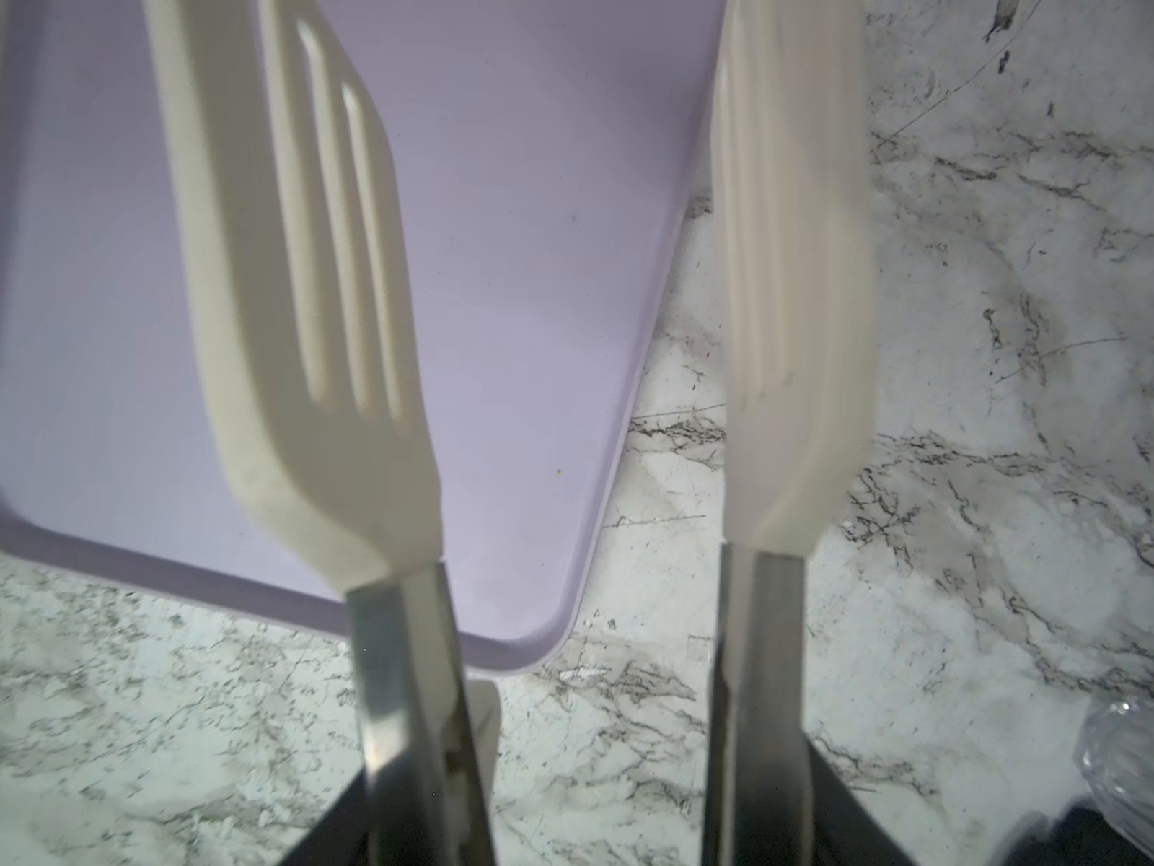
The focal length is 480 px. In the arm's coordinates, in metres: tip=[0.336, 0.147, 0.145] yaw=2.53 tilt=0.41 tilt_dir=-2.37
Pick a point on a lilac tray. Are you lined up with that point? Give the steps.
Lilac tray: pixel (541, 103)
Going straight down, the gripper lands at: (583, 520)
Offset right in the picture ≈ -0.018 m
Offset up in the picture ≈ 0.170 m
Picture right, in the arm's axes = (cos(yaw), sin(yaw)) = (cos(2.53), sin(2.53)) = (-0.819, 0.574)
Picture up, in the arm's axes = (-sin(yaw), cos(yaw)) = (-0.574, -0.819)
Move = offset right · picture right + offset up · picture up = -0.018 · (-0.819, 0.574) + 0.170 · (-0.574, -0.819) = (-0.083, -0.150) m
Goal = tip + move = (0.336, 0.147) + (-0.083, -0.150) = (0.253, -0.003) m
Distance to move = √((-0.083)² + (-0.150)²) = 0.171 m
Lined up (within 0.02 m)? 0.171 ≥ 0.02, so no
